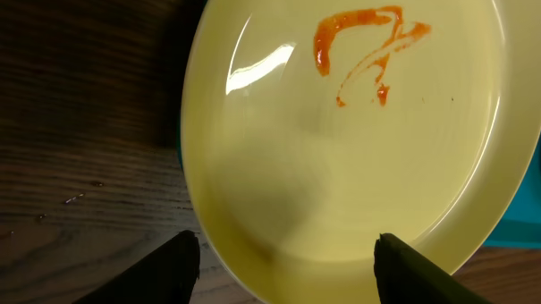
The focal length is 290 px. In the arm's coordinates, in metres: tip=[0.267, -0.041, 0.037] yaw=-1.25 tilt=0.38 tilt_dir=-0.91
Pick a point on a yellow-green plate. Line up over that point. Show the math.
Yellow-green plate: pixel (316, 174)
Where the gripper would land: (258, 201)
Offset right in the image ≈ 0.028 m
Offset up in the image ≈ 0.006 m
Image right, in the arm's axes = (cos(yaw), sin(yaw)) = (cos(-1.25), sin(-1.25)) = (0.315, -0.949)
Image up, in the arm's axes = (-sin(yaw), cos(yaw)) = (0.949, 0.315)
Move = offset right · image right + offset up · image up = 0.028 · (0.315, -0.949) + 0.006 · (0.949, 0.315) = (0.015, -0.025) m
New position = tip + move = (0.267, -0.041) + (0.015, -0.025) = (0.282, -0.066) m
Distance to move = √(0.015² + (-0.025)²) = 0.029 m
Lined up to begin with (within 0.02 m)? 0.029 ≥ 0.02, so no
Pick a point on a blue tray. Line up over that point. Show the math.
Blue tray: pixel (535, 223)
Where the gripper would land: (258, 201)
Offset right in the image ≈ 0.247 m
Offset up in the image ≈ -0.080 m
Image right, in the arm's axes = (cos(yaw), sin(yaw)) = (cos(-1.25), sin(-1.25)) = (0.315, -0.949)
Image up, in the arm's axes = (-sin(yaw), cos(yaw)) = (0.949, 0.315)
Move = offset right · image right + offset up · image up = 0.247 · (0.315, -0.949) + (-0.080) · (0.949, 0.315) = (0.002, -0.260) m
New position = tip + move = (0.267, -0.041) + (0.002, -0.260) = (0.269, -0.301) m
Distance to move = √(0.002² + (-0.260)²) = 0.260 m
Lined up to begin with (within 0.02 m)? 0.260 ≥ 0.02, so no
